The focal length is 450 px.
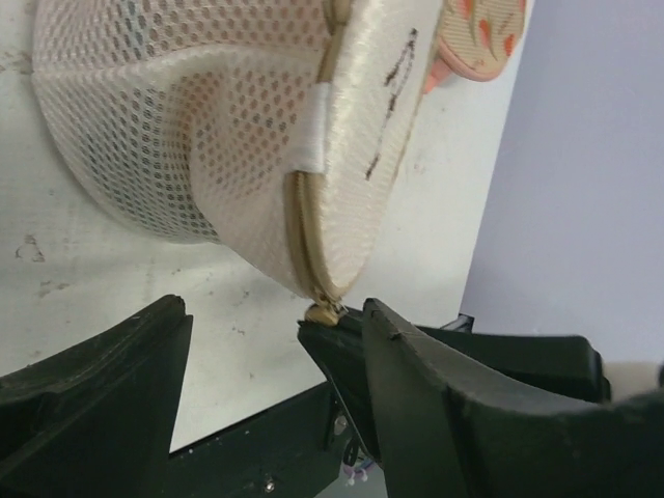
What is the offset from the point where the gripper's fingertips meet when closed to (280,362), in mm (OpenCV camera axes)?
(-23, 76, 223)

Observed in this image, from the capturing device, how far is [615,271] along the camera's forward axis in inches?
25.91

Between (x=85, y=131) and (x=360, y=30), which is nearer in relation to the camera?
(x=360, y=30)

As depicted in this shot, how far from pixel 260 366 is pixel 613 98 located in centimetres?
60.7

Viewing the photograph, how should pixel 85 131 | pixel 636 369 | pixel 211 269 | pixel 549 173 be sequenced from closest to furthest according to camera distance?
1. pixel 85 131
2. pixel 636 369
3. pixel 211 269
4. pixel 549 173

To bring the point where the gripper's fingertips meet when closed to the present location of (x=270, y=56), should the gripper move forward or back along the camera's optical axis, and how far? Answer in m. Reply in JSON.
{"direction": "back", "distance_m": 0.018}

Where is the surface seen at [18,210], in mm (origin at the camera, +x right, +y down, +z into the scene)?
(-136, -17, 181)

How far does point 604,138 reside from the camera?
65.6 cm

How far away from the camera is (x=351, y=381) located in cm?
20.5

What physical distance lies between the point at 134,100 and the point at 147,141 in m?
0.016

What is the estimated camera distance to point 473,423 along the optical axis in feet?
0.188

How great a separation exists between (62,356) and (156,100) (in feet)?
0.305

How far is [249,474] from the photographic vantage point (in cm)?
37.1

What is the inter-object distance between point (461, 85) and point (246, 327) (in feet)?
1.223

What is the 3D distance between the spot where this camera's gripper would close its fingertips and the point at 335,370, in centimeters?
7.1

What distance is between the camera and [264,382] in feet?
1.174

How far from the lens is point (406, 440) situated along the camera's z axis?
8.8cm

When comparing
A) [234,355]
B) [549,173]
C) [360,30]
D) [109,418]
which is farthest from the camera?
[549,173]

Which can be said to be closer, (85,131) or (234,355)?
(85,131)

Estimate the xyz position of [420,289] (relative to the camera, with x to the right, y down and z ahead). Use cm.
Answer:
(11.0, 5.2, 57.8)

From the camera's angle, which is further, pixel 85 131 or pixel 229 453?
pixel 229 453

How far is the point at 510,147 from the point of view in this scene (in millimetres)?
722

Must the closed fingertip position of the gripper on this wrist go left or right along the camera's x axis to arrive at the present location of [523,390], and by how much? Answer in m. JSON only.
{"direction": "right", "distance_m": 0.052}

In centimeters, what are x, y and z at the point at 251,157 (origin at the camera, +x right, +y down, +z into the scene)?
(-2.6, -3.0, 14.3)

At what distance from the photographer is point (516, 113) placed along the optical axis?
715 mm

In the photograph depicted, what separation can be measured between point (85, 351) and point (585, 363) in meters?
0.192

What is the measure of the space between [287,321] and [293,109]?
0.254 m
